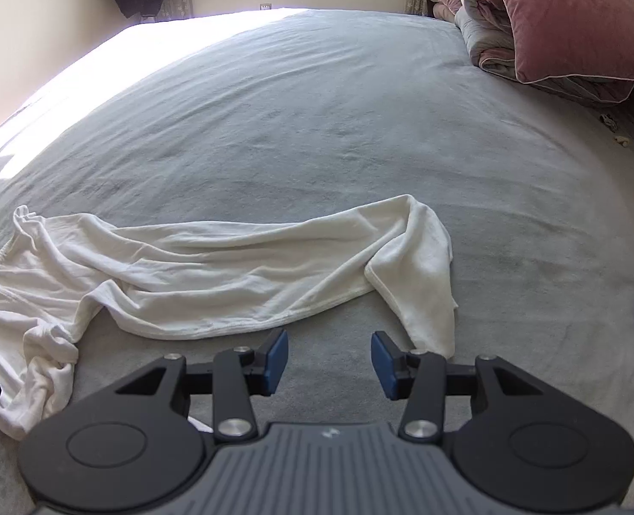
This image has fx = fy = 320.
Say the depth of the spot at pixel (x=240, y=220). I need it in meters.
0.288 m
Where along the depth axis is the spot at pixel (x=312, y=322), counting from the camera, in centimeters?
22.8 cm
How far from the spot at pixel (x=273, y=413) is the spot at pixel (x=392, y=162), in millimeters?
277 mm
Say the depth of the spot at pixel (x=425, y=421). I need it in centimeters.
5.6 cm
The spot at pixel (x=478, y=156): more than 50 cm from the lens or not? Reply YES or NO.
NO
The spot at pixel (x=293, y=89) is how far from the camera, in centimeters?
45.8 cm
